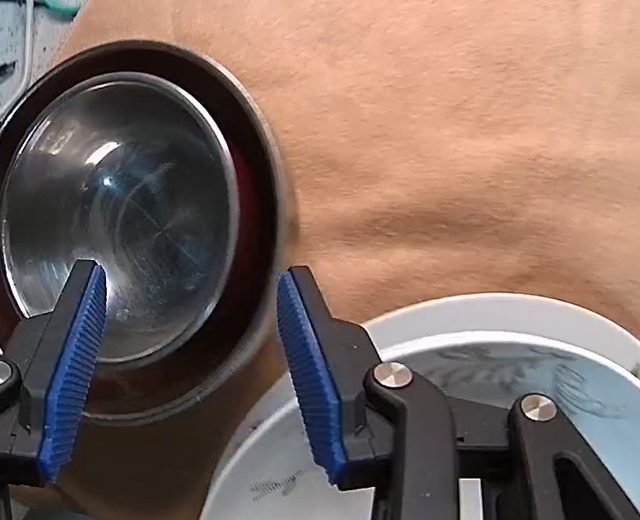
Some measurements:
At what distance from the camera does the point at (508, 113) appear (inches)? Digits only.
7.8

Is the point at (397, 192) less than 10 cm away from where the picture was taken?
no

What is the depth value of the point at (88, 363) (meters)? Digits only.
0.093

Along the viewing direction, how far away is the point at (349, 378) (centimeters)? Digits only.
8.7

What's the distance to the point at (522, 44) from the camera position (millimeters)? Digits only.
199

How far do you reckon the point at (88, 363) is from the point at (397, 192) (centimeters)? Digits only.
14.8

